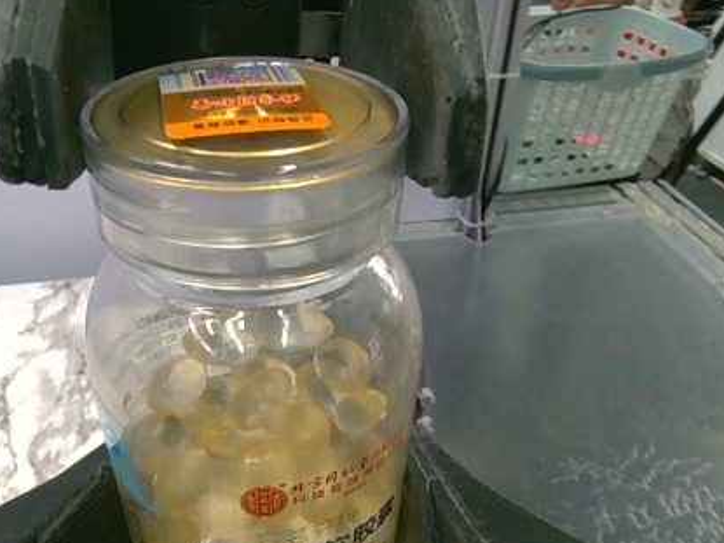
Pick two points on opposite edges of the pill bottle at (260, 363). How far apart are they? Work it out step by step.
Real span ≈ 4.7 cm
Edges: (88, 368), (420, 360)
Span in pixels = √((420 − 88)² + (368 − 360)²) = 332 px
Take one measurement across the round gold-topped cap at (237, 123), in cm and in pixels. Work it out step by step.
Real span ≈ 3.7 cm
Edges: (82, 123), (407, 123)
Span in pixels = 407 − 82 = 325 px
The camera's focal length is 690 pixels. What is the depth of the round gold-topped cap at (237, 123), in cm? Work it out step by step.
Distance = focal length × real span ÷ span in pixels = 690 × 3.7 ÷ 325 = 7.9 cm
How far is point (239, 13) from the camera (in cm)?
14.0
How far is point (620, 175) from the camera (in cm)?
91.1
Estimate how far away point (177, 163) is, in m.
0.069
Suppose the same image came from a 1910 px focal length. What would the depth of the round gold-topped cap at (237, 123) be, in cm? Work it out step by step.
Distance = focal length × real span ÷ span in pixels = 1910 × 3.7 ÷ 325 = 21.7 cm
